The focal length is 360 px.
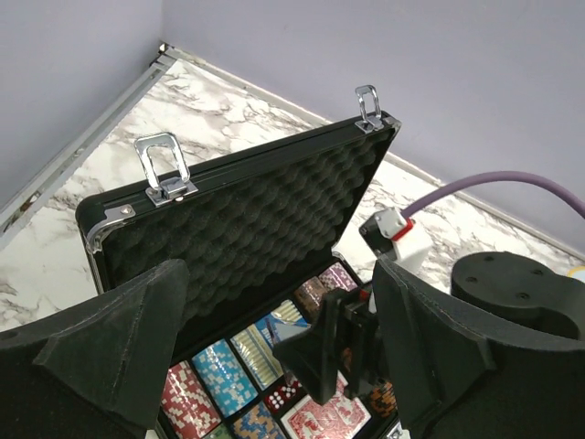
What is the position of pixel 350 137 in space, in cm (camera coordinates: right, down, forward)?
(4.8, -7.5, 31.3)

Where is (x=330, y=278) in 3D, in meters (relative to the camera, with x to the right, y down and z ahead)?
(0.045, 0.071, 0.467)

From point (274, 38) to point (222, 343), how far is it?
0.52 meters

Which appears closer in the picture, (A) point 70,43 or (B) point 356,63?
(A) point 70,43

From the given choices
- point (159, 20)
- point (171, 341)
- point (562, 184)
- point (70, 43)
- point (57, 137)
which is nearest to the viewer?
point (171, 341)

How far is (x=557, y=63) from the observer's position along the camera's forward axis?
0.54 m

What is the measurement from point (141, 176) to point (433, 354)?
0.48 metres

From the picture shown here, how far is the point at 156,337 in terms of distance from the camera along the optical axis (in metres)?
0.12

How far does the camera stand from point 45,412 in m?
0.07

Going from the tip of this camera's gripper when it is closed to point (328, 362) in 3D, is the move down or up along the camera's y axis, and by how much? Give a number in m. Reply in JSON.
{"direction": "down", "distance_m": 0.093}

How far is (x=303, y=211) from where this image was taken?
14.81 inches

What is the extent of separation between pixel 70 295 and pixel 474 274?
391mm

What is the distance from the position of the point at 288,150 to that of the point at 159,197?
108 mm

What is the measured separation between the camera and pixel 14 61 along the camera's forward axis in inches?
14.03

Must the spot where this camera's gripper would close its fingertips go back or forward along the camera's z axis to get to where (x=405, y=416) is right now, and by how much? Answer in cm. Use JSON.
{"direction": "back", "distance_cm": 4.0}

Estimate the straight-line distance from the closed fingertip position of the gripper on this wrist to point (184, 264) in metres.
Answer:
0.04

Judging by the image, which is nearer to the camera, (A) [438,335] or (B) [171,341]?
(A) [438,335]

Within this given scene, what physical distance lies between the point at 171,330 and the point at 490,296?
164 mm

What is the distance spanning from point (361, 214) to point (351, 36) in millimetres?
295

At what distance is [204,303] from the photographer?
371 millimetres

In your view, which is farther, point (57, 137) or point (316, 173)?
point (57, 137)

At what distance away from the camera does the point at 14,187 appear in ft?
1.41

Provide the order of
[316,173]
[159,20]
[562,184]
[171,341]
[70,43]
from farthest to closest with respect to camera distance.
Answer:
[562,184]
[159,20]
[70,43]
[316,173]
[171,341]

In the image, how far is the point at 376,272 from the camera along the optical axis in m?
0.15

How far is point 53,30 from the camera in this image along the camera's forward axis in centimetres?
39.0

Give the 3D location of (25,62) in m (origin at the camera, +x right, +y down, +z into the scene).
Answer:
(-0.282, -0.168, 0.370)

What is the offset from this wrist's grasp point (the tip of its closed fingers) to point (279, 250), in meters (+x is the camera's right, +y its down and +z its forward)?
(-0.012, 0.011, 0.254)
